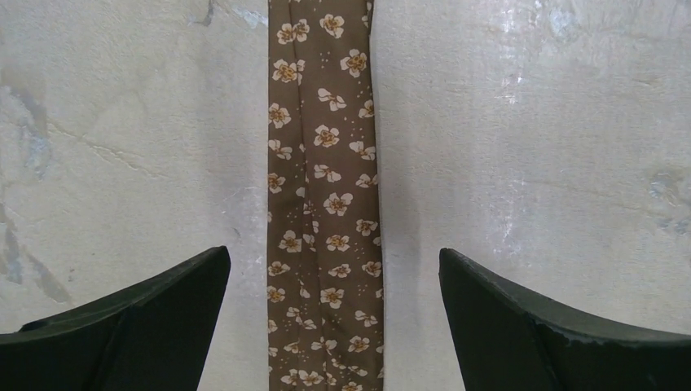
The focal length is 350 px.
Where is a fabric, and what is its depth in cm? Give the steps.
Position in the image: (324, 284)
Opposite edges: (269, 195), (377, 195)
Size in the image = 377 − 269 = 108 px
Actual size ≈ 5.3 cm
Distance from the camera = focal length × actual size ÷ size in the image = 350 × 5.3 ÷ 108 = 17.2 cm
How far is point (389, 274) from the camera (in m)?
0.183
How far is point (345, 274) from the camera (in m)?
0.180
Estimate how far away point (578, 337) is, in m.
0.061
